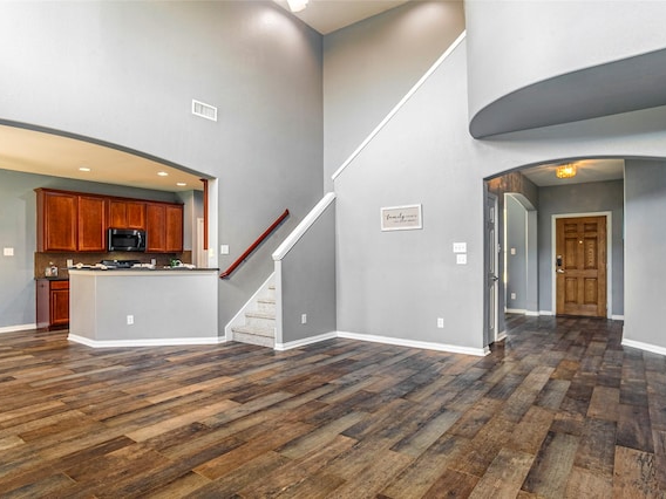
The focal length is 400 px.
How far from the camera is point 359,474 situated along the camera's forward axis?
2181mm

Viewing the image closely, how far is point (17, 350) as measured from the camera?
530 cm

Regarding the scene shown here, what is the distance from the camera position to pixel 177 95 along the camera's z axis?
5.36 metres

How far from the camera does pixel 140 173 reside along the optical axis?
23.0 feet

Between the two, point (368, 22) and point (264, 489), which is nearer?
point (264, 489)

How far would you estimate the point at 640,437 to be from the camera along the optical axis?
8.46 ft

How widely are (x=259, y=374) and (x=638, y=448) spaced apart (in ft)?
10.2

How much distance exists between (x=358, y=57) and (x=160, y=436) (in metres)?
6.71

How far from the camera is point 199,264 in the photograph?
8931 millimetres

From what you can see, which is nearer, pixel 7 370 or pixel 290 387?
pixel 290 387

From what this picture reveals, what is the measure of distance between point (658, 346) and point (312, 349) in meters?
4.26

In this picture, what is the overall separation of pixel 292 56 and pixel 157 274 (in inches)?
169

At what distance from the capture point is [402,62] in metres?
6.84

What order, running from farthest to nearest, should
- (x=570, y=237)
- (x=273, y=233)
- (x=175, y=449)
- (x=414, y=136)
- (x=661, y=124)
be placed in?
(x=570, y=237), (x=273, y=233), (x=414, y=136), (x=661, y=124), (x=175, y=449)

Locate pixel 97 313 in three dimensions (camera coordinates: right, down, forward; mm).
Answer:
(-3090, 841, 5395)

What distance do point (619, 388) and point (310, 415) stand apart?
9.16ft

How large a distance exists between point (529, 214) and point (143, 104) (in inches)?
300

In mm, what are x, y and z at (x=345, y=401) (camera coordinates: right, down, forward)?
(102, 1239, 3299)

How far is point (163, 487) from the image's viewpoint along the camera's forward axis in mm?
2084

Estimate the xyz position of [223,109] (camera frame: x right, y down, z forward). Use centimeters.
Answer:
(-159, -203, 591)

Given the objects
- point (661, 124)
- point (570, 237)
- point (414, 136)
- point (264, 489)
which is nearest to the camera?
point (264, 489)

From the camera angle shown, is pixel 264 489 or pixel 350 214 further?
pixel 350 214

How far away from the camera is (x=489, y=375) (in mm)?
3988
